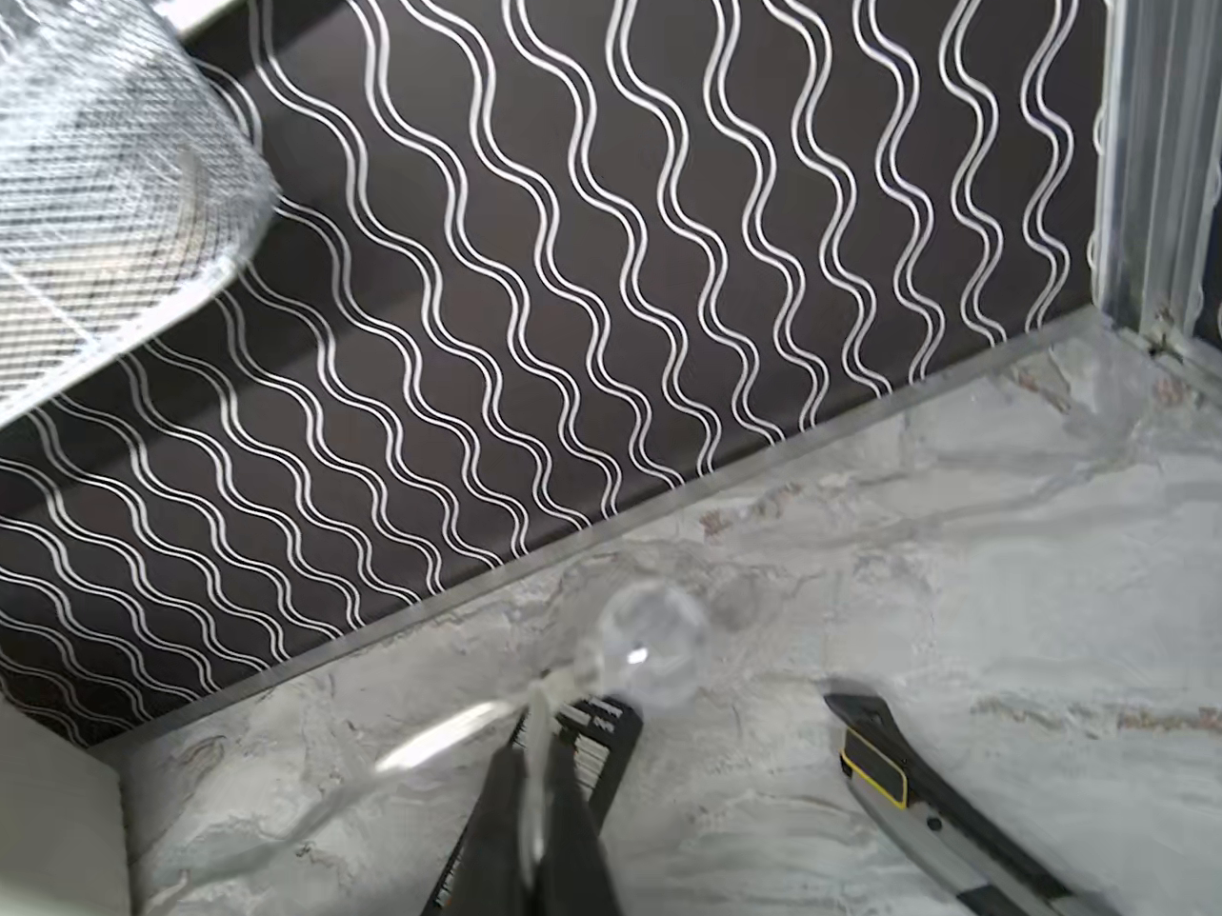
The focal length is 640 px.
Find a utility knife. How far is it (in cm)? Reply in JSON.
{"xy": [936, 805], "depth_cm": 27.4}
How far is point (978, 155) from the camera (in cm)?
38.5
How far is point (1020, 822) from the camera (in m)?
0.27
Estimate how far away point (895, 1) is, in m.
0.34
